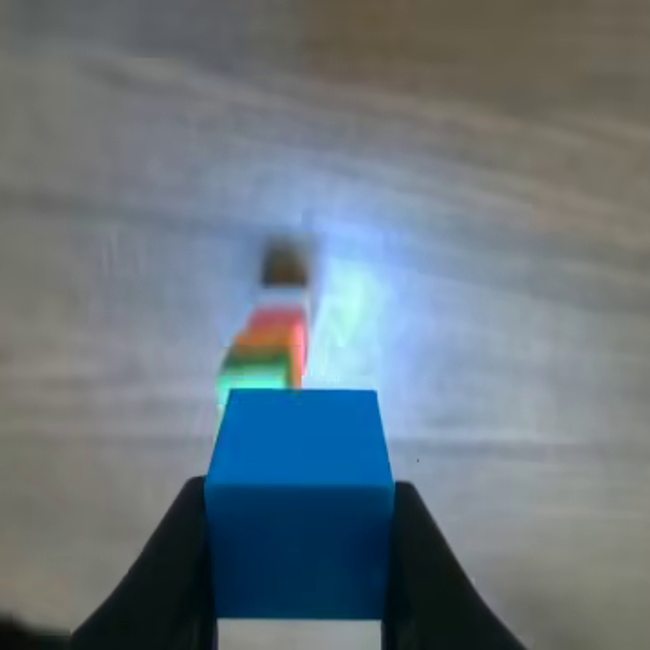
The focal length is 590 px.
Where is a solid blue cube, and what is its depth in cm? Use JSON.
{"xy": [298, 481], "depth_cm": 7.9}
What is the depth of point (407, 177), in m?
0.282
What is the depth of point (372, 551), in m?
0.081
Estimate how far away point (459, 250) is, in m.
0.290
